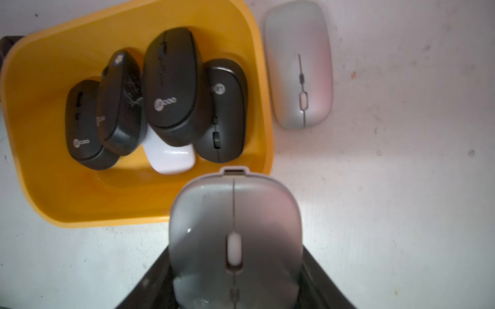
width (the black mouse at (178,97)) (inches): 2
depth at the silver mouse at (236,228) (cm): 7
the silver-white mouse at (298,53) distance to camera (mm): 161
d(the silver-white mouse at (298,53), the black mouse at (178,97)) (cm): 12
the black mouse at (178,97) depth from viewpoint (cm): 14
